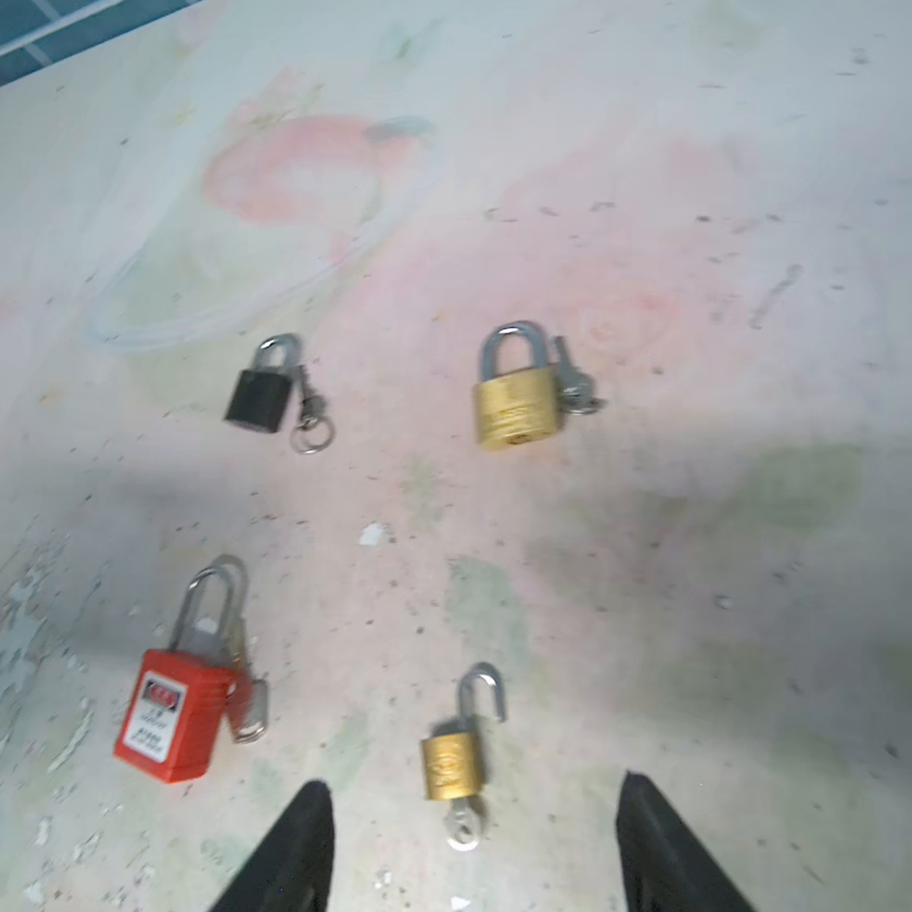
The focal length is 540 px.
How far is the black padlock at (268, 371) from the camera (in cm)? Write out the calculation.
True size ≈ 5.6 cm
Edge pixels: (250, 429), (281, 334)
Apparent size = √((281 - 250)² + (429 - 334)²) = 100 px
Depth = focal length × true size / apparent size = 540 × 5.6 / 100 = 30.2 cm
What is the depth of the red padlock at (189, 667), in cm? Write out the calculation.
True size ≈ 5.9 cm
Edge pixels: (145, 653), (265, 691)
Apparent size = √((265 - 145)² + (691 - 653)²) = 126 px
Depth = focal length × true size / apparent size = 540 × 5.9 / 126 = 25.3 cm
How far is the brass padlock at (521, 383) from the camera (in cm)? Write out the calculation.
True size ≈ 3.4 cm
Edge pixels: (475, 387), (555, 381)
Apparent size = √((555 - 475)² + (387 - 381)²) = 80 px
Depth = focal length × true size / apparent size = 540 × 3.4 / 80 = 22.9 cm
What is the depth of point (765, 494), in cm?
18.9
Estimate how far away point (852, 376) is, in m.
0.19
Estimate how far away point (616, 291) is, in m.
0.23
